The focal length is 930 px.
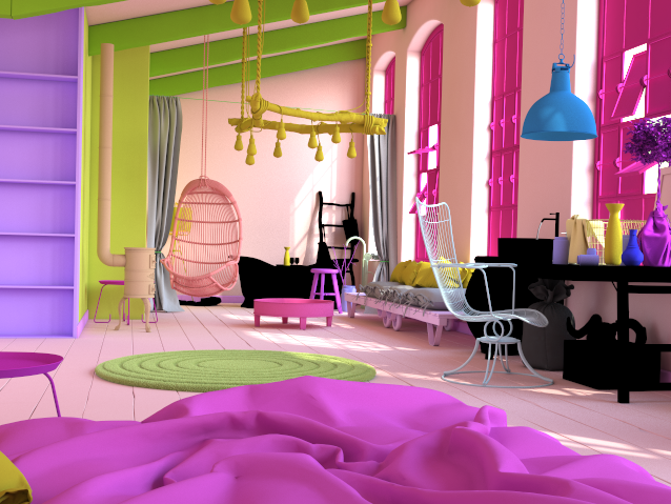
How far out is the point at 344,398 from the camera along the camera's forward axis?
2680 millimetres

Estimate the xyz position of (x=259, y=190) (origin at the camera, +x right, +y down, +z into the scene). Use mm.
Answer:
(-1158, -928, 14290)

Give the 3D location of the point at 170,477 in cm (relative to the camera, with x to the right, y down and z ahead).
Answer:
(-35, 48, 200)

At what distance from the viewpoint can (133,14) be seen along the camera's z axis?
31.4ft

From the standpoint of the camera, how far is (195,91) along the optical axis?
13982 mm

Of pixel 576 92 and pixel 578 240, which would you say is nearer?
pixel 578 240

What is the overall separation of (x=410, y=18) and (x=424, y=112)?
1231 mm

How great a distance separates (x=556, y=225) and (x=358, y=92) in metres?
7.86

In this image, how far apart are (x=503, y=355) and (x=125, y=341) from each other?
331 cm

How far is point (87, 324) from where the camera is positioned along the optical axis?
990 cm

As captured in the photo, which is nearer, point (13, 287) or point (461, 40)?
point (13, 287)

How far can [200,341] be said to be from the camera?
8460mm

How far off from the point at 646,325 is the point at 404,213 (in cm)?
621

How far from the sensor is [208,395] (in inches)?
100

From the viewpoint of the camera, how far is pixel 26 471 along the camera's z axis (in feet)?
6.44

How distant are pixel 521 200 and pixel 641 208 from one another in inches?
69.3

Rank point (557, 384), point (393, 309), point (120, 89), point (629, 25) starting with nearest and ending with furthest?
1. point (557, 384)
2. point (629, 25)
3. point (393, 309)
4. point (120, 89)

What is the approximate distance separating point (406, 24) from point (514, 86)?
3464 millimetres

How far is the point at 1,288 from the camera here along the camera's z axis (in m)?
8.55

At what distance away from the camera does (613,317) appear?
6896 millimetres

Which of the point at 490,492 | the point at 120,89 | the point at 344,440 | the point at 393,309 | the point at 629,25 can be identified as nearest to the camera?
the point at 490,492

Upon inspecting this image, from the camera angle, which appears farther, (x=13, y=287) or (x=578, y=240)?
(x=13, y=287)

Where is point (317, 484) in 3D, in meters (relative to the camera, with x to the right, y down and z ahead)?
(-0.04, 0.45, 1.81)
